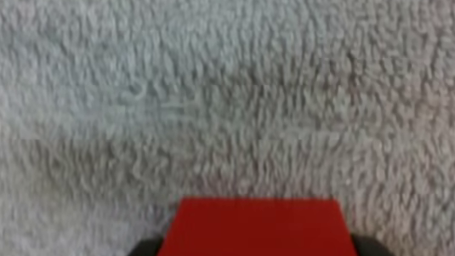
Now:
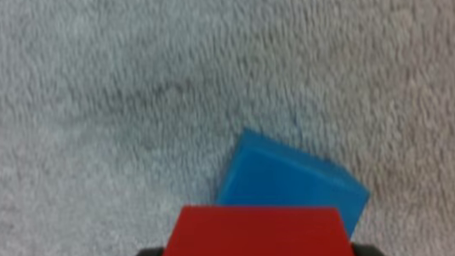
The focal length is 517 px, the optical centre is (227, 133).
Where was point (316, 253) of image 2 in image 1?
on the gripper
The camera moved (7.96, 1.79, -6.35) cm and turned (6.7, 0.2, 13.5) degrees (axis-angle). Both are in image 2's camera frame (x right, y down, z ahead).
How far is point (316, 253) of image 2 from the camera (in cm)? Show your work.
Match in image 1: it moves with the camera, so can't triangulate
Estimated depth ≈ 10.0 cm
